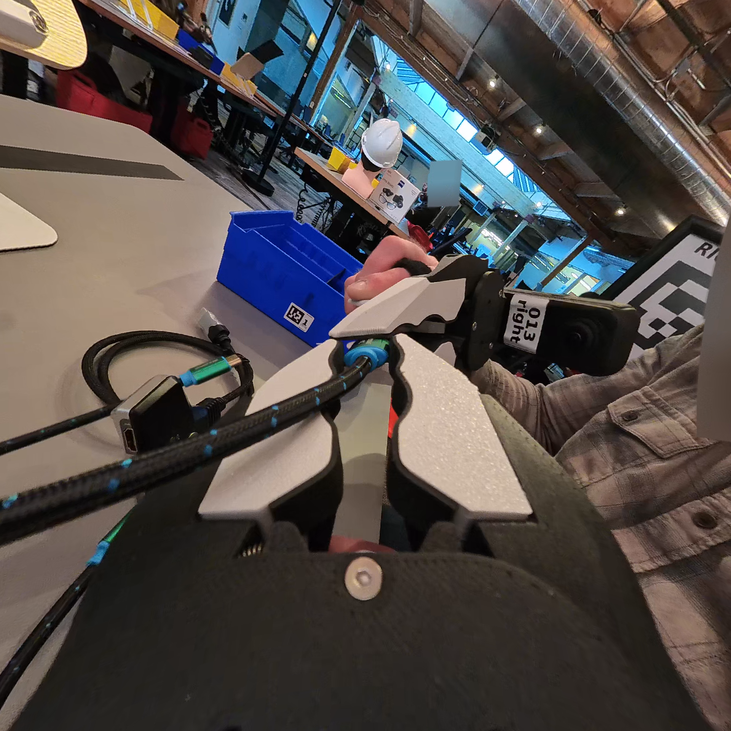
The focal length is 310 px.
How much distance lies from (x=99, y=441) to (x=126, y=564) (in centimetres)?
22.7

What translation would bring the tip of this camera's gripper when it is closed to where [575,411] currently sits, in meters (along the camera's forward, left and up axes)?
(0.237, -0.259, -0.067)

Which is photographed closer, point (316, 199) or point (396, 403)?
point (396, 403)

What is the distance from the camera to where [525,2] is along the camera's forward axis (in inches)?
106.72

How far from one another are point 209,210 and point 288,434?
69.4 cm

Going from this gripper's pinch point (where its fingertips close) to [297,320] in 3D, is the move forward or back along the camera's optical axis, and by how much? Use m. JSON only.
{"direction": "forward", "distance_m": 0.314}

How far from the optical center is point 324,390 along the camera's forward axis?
0.299ft

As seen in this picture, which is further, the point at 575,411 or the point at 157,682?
the point at 575,411

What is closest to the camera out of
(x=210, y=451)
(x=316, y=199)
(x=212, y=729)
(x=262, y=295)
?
(x=212, y=729)

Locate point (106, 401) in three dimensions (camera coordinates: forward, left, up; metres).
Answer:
(0.234, 0.197, -0.028)

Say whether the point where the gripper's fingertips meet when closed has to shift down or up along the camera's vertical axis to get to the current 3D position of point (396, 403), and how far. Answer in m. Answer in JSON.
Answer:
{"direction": "down", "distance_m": 0.024}

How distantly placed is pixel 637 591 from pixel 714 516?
10.78 inches

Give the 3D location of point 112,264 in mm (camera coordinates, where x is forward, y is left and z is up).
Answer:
(355, 293, 117)

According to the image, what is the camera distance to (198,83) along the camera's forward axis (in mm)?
2274

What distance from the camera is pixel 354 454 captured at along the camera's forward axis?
1.207ft

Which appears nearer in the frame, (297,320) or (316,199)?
(297,320)

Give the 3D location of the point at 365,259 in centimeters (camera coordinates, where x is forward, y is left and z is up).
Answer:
(305.5, 0.2, 105.6)

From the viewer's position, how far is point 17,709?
5.24 inches

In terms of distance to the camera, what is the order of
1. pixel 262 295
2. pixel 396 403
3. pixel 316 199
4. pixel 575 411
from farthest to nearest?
pixel 316 199 → pixel 262 295 → pixel 575 411 → pixel 396 403

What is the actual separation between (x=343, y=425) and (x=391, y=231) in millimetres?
1667

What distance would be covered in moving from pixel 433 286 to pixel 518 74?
15.831 feet

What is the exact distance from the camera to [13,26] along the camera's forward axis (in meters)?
0.228

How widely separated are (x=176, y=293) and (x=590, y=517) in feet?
1.464

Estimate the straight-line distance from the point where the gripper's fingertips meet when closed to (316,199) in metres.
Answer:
5.512

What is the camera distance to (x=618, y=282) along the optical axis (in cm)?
63.9

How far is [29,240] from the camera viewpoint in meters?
0.307

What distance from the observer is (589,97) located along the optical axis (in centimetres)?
324.0
